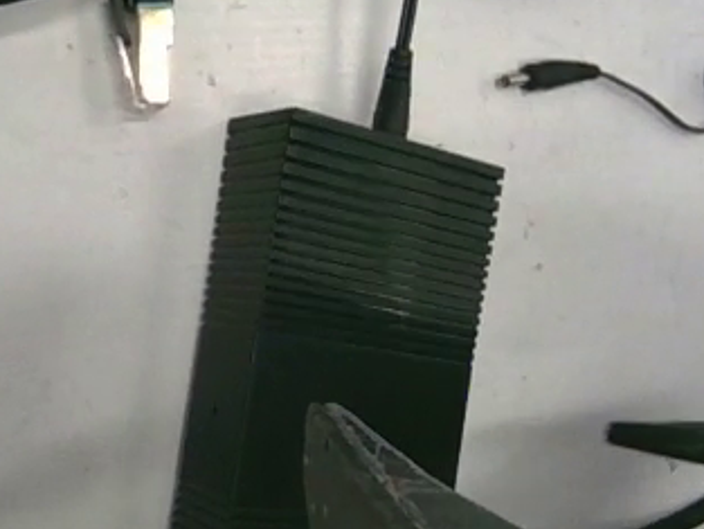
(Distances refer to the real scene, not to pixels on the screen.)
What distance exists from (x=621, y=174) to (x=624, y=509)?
4.16 inches

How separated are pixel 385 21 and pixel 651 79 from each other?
10.5cm

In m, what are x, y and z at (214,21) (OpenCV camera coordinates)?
(-0.034, -0.059, 0.237)

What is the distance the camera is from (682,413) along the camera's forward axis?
0.343 m

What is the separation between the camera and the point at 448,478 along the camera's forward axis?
24.8 centimetres

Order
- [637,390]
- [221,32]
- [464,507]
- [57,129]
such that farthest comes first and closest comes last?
[637,390], [221,32], [57,129], [464,507]

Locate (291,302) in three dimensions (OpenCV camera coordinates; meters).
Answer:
(-0.014, 0.009, 0.219)

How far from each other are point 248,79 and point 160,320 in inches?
2.51

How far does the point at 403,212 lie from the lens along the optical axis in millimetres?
238

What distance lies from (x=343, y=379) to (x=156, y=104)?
0.249 ft

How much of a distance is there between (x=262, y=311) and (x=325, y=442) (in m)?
0.086

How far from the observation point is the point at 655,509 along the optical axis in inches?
13.22

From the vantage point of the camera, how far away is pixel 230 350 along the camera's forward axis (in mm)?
220

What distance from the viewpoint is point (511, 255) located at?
0.974 feet

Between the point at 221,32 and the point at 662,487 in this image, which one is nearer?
the point at 221,32

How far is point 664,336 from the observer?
0.338 meters

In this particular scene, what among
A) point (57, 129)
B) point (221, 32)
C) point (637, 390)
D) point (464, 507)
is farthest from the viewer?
point (637, 390)

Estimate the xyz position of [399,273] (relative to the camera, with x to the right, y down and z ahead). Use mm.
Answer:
(10, 2, 237)

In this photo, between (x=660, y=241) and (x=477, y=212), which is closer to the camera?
(x=477, y=212)

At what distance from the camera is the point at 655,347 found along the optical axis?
33.5cm

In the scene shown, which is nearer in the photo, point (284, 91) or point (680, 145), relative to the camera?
point (284, 91)

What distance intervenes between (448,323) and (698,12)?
0.162 meters

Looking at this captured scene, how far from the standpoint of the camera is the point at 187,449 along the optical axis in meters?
0.229
